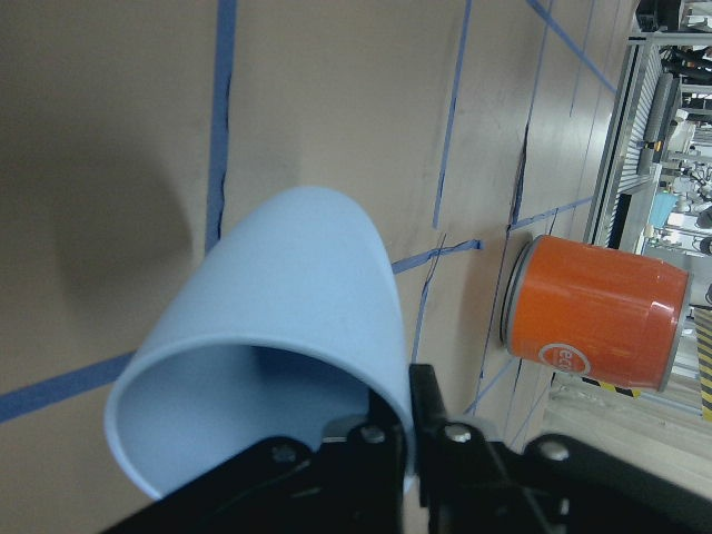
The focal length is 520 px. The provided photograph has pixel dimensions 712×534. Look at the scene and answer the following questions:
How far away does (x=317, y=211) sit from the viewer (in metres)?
0.19

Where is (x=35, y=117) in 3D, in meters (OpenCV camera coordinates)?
(-0.097, -0.044, 0.153)

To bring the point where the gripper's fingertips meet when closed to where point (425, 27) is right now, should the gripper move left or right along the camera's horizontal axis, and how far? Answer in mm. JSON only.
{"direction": "right", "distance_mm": 28}

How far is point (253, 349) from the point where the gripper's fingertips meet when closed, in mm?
63

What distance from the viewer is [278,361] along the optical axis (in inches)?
7.85

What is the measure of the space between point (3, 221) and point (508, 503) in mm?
155

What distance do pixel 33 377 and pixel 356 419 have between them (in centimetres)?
11.7

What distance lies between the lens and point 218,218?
224mm

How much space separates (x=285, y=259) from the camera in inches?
5.89

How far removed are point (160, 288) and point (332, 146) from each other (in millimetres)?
124

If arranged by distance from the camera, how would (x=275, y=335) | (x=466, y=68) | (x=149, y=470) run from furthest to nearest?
(x=466, y=68), (x=149, y=470), (x=275, y=335)

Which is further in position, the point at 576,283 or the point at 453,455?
the point at 576,283

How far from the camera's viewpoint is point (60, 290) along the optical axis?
17.2 centimetres

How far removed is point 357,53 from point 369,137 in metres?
0.05

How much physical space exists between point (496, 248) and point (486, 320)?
0.10 metres

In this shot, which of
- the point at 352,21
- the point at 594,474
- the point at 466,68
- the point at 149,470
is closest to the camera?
the point at 594,474

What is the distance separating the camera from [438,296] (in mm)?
482

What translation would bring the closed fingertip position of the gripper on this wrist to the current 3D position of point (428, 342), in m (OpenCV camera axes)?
(0.048, 0.033, 0.328)

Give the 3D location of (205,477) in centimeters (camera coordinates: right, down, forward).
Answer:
(-3.0, 4.0, 9.8)

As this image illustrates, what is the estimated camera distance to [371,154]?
32.0 centimetres

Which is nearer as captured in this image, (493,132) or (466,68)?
(466,68)

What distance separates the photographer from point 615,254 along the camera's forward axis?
2.252 ft

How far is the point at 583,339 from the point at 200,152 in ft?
1.91

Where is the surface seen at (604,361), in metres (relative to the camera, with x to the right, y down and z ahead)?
(0.300, 0.120, 0.653)

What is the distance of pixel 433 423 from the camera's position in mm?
120

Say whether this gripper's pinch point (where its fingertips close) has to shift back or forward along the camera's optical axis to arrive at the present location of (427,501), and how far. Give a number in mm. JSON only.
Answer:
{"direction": "back", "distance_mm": 35}

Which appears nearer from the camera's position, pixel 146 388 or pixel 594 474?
pixel 594 474
